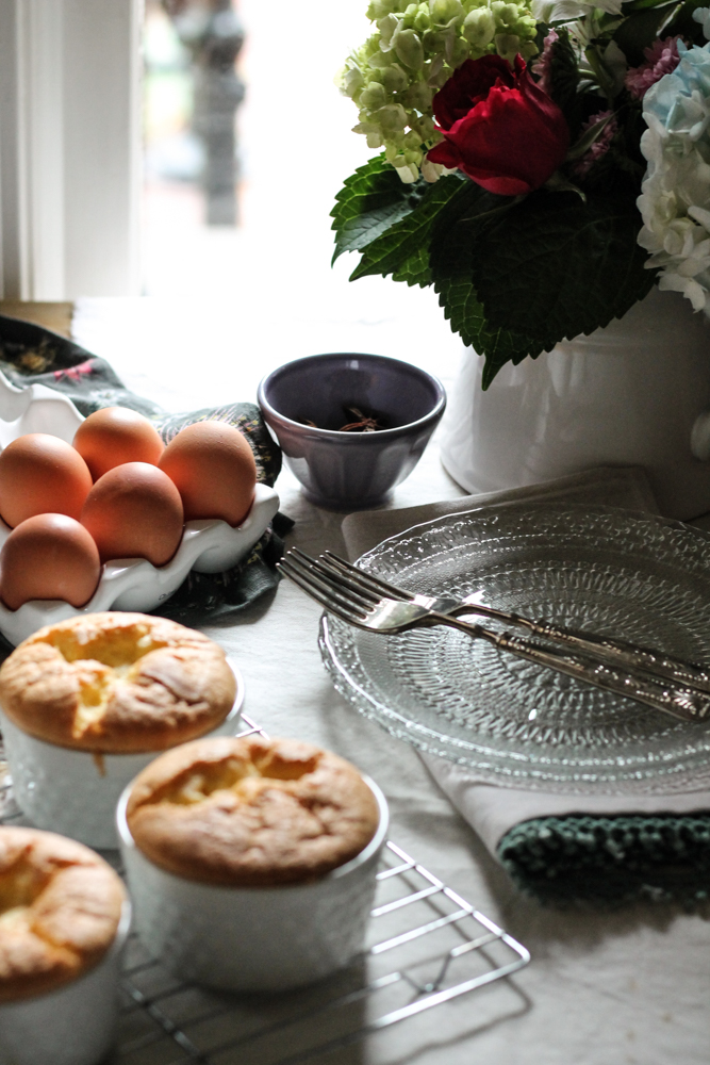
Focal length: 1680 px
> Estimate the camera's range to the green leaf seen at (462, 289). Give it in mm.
785 mm
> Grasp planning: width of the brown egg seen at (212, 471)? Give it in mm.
50 mm
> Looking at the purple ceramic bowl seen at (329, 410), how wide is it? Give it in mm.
87 mm
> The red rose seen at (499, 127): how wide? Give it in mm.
61 mm
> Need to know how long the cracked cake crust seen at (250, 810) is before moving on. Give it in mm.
85 mm
